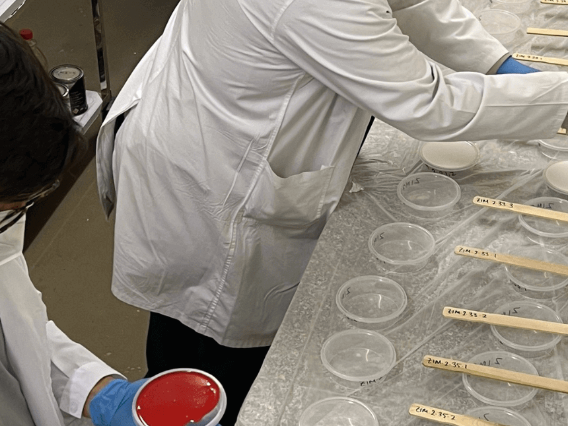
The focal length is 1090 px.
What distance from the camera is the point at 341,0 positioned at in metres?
2.04

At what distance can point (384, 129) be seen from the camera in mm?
2582

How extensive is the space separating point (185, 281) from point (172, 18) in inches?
24.3

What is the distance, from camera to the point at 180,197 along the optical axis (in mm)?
2449

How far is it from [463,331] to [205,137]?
0.72 meters

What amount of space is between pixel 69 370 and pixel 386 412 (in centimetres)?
57

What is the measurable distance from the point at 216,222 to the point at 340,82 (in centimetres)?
48

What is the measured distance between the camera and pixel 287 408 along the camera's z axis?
1.88 meters

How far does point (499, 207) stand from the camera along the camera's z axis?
2.26 meters

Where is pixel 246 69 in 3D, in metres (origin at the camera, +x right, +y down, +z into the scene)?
(-0.08, -0.29, 2.23)

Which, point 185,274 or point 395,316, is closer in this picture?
point 395,316

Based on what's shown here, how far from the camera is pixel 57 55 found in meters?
4.91

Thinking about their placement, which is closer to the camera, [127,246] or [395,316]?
[395,316]

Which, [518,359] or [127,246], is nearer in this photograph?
[518,359]

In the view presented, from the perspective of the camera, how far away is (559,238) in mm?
2223

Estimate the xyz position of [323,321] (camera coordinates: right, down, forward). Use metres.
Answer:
(0.07, 0.20, 2.06)

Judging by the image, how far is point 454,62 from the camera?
2636 millimetres

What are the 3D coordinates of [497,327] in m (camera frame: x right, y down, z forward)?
(0.40, 0.22, 2.03)

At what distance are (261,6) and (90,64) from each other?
288 cm

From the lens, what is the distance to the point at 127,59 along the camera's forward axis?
4827 millimetres

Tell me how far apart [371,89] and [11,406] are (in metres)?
0.88
